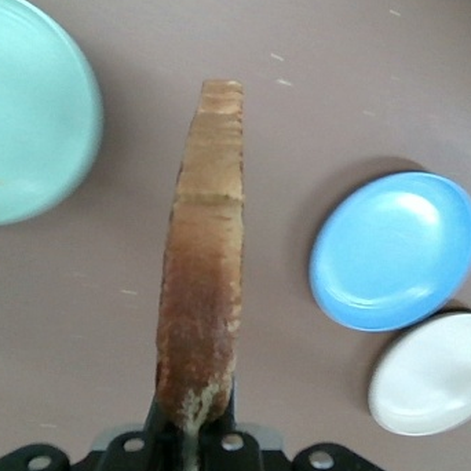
1. Teleop here, how wide is the blue plate at x=394, y=252 so I can set the jaws? Measure in cm.
about 20.0 cm
2. Give me the range from the camera to the blue plate at x=394, y=252. Measure in cm.
about 60.8 cm
